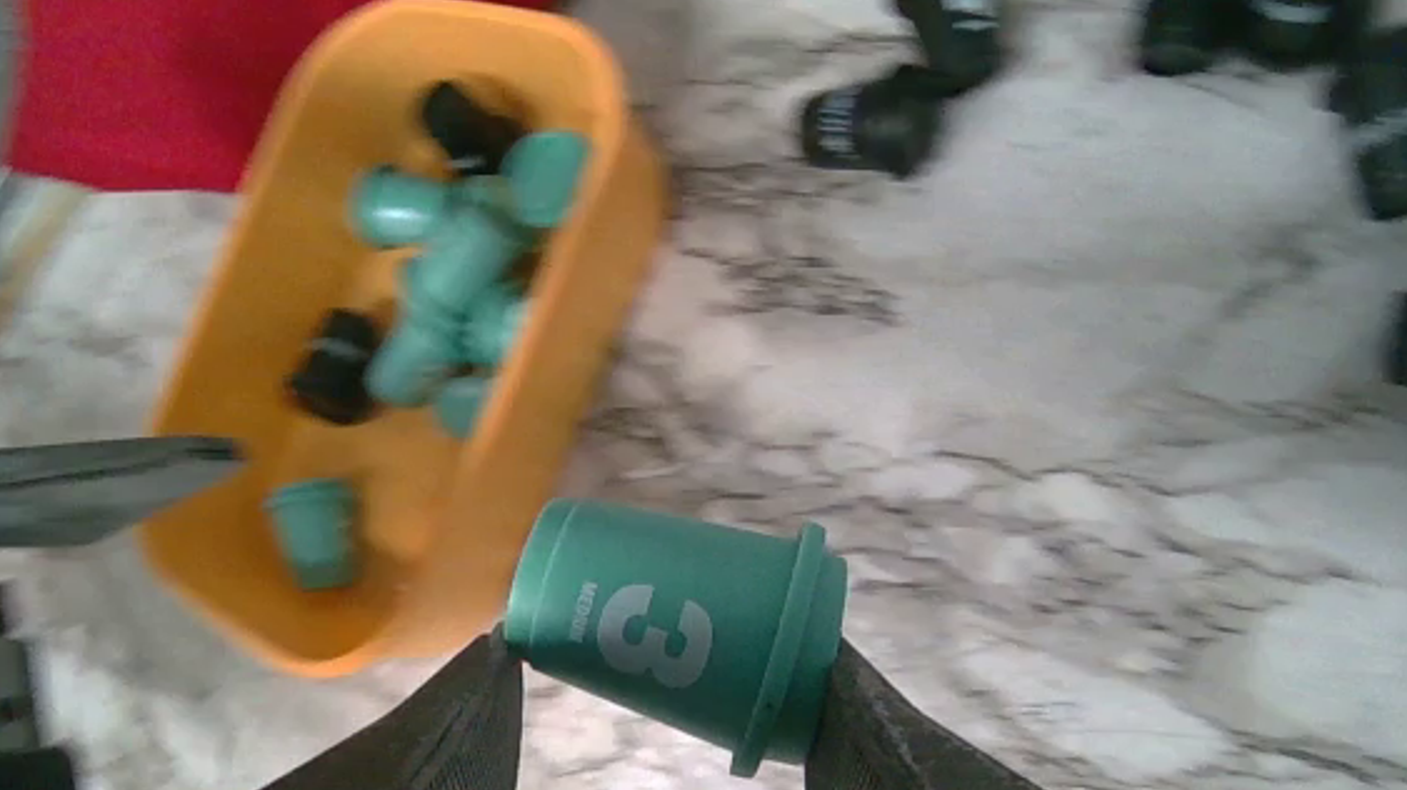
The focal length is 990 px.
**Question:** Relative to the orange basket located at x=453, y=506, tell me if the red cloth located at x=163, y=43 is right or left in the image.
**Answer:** left

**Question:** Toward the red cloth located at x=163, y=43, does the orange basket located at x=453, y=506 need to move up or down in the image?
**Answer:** up

